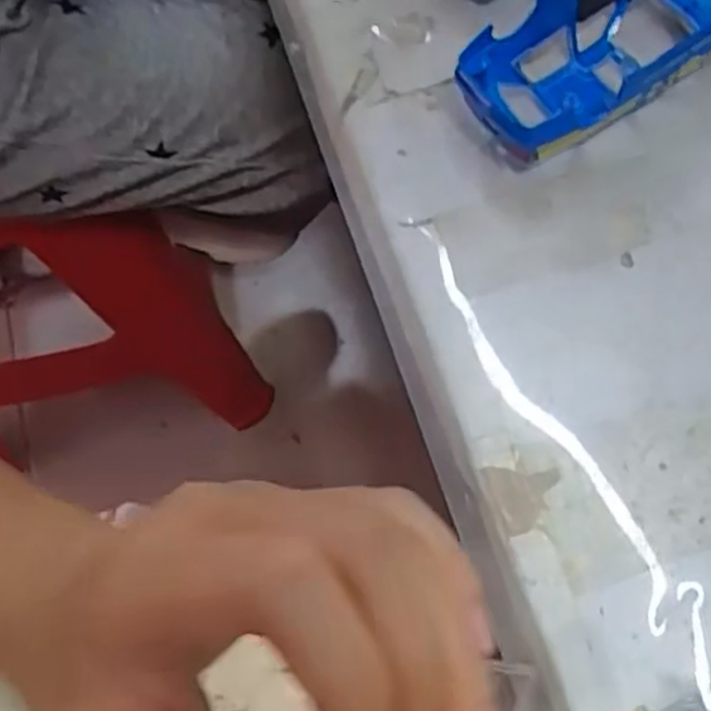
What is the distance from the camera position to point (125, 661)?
0.16 metres

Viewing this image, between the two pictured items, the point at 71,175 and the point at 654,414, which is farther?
the point at 71,175

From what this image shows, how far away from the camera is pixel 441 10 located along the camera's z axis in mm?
365

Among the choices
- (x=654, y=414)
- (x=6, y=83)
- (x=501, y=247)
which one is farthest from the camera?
(x=6, y=83)

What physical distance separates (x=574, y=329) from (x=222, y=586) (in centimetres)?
19.5

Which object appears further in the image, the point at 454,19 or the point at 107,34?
the point at 107,34

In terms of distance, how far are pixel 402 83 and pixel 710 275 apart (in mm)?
150

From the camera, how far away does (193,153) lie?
0.63 m

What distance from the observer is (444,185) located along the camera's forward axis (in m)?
0.33

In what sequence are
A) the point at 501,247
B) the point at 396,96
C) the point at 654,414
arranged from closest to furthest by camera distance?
the point at 654,414
the point at 501,247
the point at 396,96

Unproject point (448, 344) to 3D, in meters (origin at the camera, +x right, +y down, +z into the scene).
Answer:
(0.034, -0.004, 0.297)

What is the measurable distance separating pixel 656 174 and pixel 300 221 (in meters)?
0.64

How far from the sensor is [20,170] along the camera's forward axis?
624 millimetres

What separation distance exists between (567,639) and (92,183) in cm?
51.6

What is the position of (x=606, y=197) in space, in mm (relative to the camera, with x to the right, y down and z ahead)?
(99, -62, 317)

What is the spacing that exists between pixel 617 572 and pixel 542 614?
0.090 ft

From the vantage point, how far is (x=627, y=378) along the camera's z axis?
0.930 ft

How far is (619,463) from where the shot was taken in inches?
10.60

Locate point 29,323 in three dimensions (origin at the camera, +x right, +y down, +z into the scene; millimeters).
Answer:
(-465, -45, 1271)

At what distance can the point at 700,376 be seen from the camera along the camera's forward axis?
28.0 centimetres

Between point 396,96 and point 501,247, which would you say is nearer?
point 501,247

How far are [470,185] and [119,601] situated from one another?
8.92 inches

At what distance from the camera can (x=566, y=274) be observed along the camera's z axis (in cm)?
30.5
